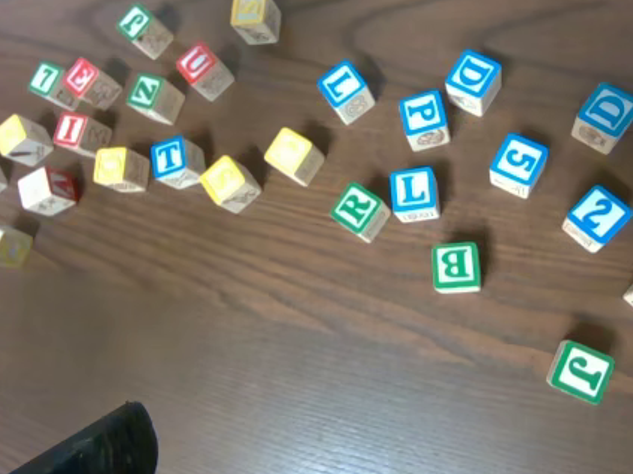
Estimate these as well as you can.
How deep is the cube at x=612, y=108 relative to the fingertips, in the gripper's pointing direction (cm)? Reply in plain English. The cube at x=612, y=108: 25.7 cm.
In the gripper's frame of reference, is the cube at x=612, y=108 up or down from the jaws' axis, and how much (cm)? Reply in plain English. 2.6 cm up relative to the gripper axis.
Sideways move to line up with the cube at x=612, y=108, please. (in cm) Reply in plain English. Close to 14.9 cm to the right.
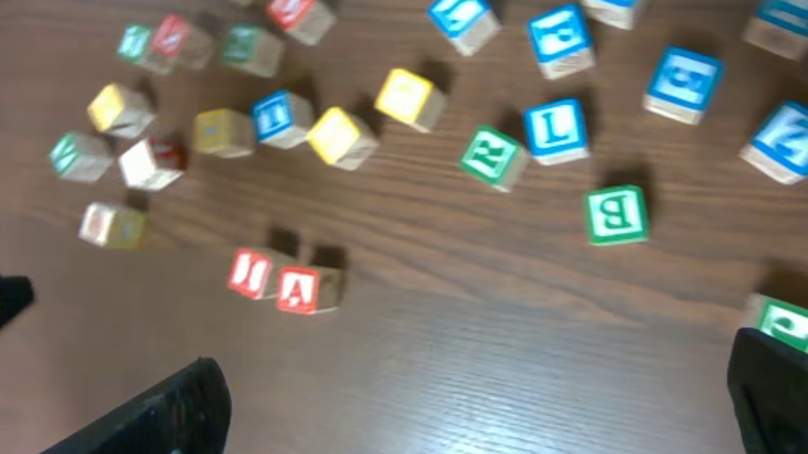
How deep is the cube at x=688, y=73 relative to the fingertips, in the gripper's pointing direction (cm)? Reply in plain English. The cube at x=688, y=73: 20.5 cm.
In the gripper's frame of reference, is the cube at x=688, y=73 up or down from the jaws' axis, and how much (cm)? Reply in plain English. 2.5 cm up relative to the gripper axis.
Sideways move to line up with the cube at x=688, y=73, please. (in cm) Reply in plain English. Close to 12.3 cm to the right.
